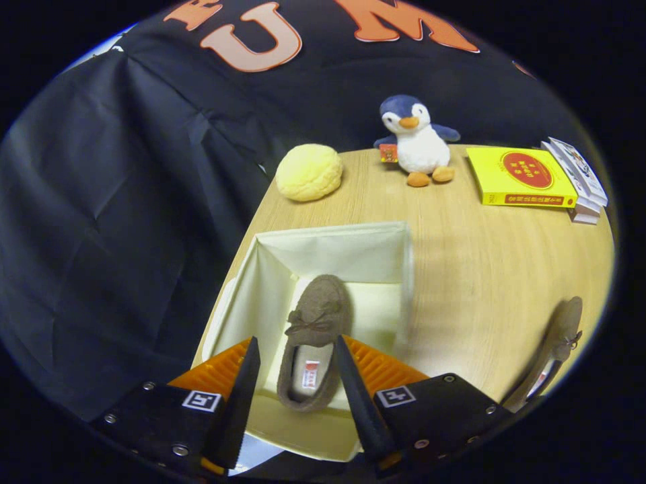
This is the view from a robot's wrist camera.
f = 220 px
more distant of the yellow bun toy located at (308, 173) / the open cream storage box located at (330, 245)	yellow bun toy
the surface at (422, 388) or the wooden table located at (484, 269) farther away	wooden table located at (484, 269)
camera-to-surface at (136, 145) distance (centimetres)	52.8
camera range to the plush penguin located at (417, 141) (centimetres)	39.2
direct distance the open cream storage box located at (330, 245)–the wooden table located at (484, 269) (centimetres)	27.6
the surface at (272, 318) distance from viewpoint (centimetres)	32.1
